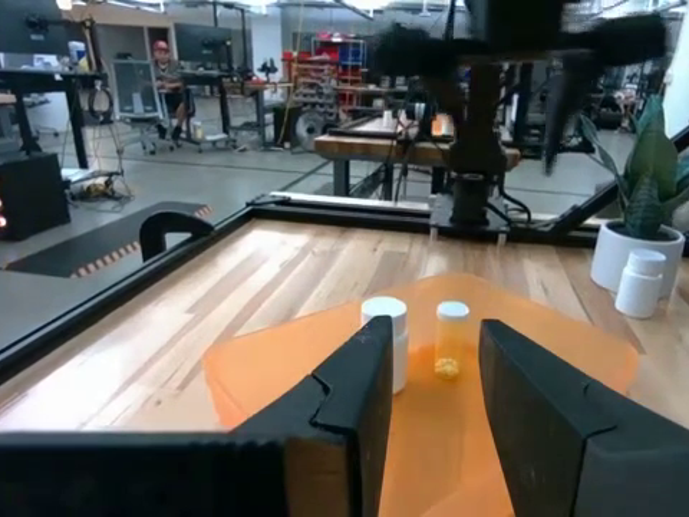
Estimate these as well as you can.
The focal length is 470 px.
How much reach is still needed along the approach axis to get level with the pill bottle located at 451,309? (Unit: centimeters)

The approach-axis offset between the TCP and the pill bottle located at 451,309 is 25.9 cm.

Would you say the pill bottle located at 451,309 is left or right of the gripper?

To grasp the pill bottle located at 451,309, the jaws have to slide right.

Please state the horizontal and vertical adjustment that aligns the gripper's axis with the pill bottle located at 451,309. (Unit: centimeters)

Aligning the claw with the pill bottle located at 451,309 in gripper coordinates takes 3.2 cm to the right and 11.5 cm down.

